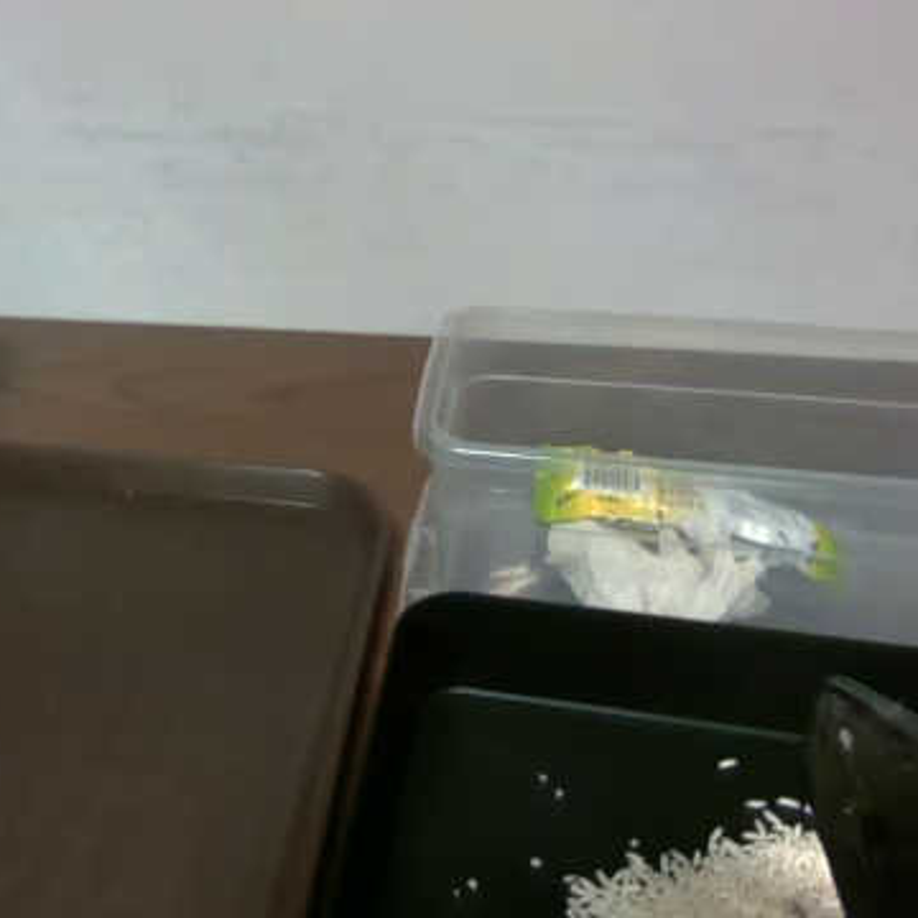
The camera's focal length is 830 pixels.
* **the black tray at pixel column 600, row 699 left-right relation to gripper:** right
* **the black tray at pixel column 600, row 699 distance to camera (inches):** 12.4
